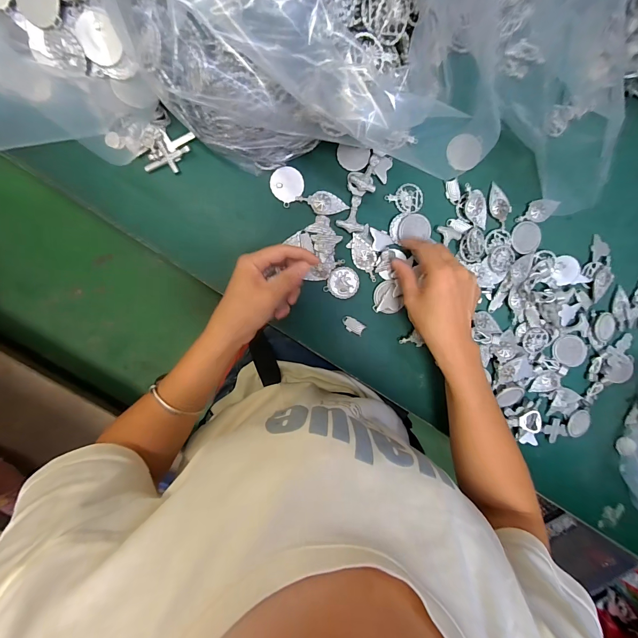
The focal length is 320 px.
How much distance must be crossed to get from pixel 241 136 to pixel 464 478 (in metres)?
0.44

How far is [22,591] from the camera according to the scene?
0.479 feet

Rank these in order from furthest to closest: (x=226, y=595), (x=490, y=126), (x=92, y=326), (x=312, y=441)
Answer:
1. (x=92, y=326)
2. (x=490, y=126)
3. (x=312, y=441)
4. (x=226, y=595)

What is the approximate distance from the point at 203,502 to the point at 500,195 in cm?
43.8

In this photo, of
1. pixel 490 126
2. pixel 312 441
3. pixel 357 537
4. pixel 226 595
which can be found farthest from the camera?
pixel 490 126

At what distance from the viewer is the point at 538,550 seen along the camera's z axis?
286 mm

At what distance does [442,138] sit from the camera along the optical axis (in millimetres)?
373

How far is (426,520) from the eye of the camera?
0.23 meters

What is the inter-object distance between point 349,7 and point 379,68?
0.05 metres

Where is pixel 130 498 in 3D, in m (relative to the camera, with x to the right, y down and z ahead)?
(-0.127, 0.121, 0.216)

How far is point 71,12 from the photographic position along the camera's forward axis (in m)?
0.28

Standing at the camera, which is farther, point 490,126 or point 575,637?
point 490,126

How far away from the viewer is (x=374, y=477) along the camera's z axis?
9.11 inches

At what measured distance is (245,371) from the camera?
18.73 inches

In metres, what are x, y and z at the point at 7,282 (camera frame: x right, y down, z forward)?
(-0.984, -0.115, 1.015)

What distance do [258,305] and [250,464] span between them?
0.14 meters

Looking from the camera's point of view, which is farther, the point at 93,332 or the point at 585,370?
the point at 93,332

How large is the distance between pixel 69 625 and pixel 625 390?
2.023 feet

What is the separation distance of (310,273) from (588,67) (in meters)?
0.39

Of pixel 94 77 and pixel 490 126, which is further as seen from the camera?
pixel 490 126

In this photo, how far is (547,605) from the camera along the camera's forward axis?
23.0 cm

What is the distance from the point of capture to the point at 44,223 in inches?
37.97

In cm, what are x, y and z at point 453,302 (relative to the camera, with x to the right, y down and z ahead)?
(13.1, -1.6, 31.5)
